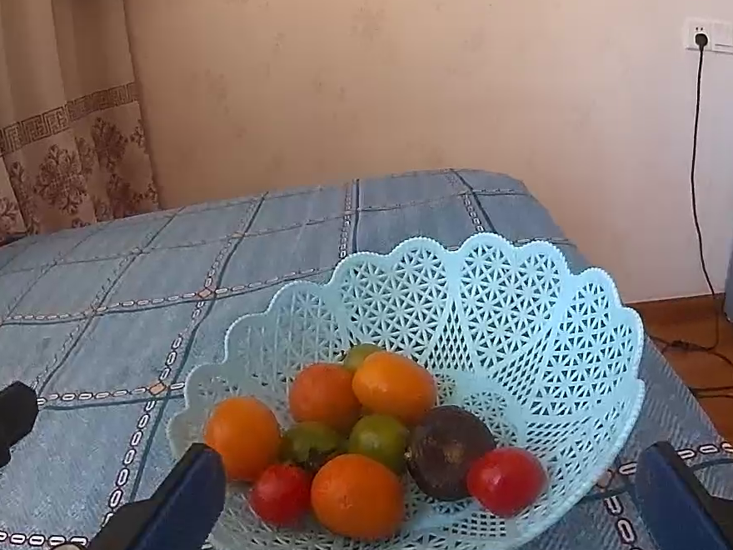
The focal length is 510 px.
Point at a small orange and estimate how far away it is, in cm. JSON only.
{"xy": [391, 385], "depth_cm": 21.8}
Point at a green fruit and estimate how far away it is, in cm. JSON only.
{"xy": [378, 437], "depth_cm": 20.3}
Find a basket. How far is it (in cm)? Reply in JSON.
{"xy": [526, 343], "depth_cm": 25.1}
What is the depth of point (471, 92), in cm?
110.5
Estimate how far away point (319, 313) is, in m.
0.27
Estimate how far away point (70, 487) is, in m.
0.22
